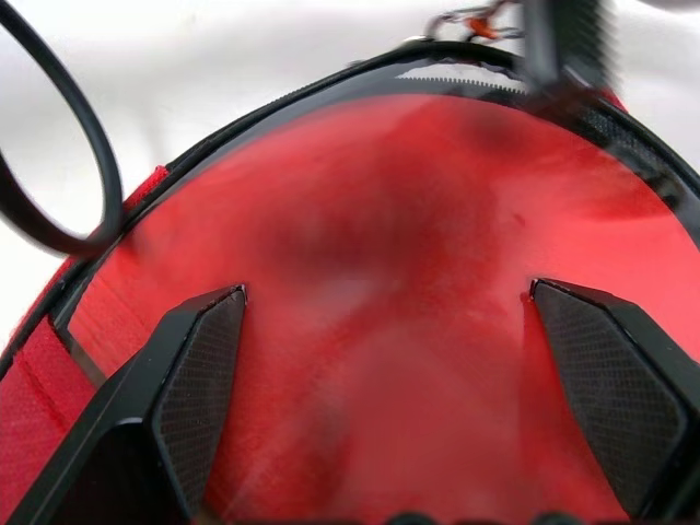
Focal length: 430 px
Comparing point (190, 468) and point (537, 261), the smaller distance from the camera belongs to point (190, 468).
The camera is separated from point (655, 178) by 115 mm.
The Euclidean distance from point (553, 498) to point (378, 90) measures 118 mm.
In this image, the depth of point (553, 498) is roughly 80 mm.
